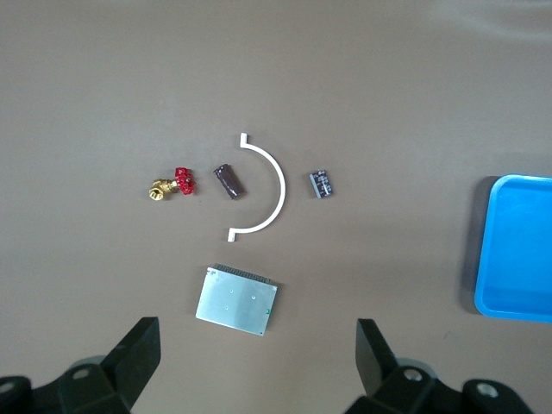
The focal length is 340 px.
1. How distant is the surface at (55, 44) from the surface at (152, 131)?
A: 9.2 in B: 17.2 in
A
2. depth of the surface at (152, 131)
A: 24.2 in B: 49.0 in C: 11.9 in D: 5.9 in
A
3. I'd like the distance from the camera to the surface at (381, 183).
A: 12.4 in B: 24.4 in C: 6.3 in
B
